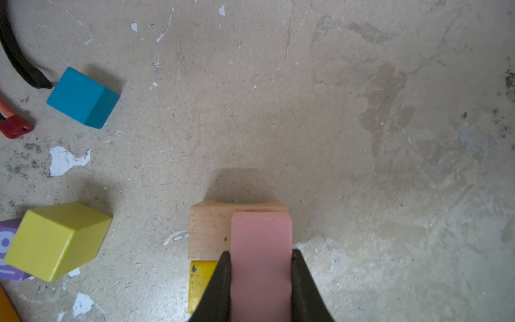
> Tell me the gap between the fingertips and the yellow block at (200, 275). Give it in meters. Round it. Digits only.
0.04
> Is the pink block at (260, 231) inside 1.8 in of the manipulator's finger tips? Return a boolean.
true
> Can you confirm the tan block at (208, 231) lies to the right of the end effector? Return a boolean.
false
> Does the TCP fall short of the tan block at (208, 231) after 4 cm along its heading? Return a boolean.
false
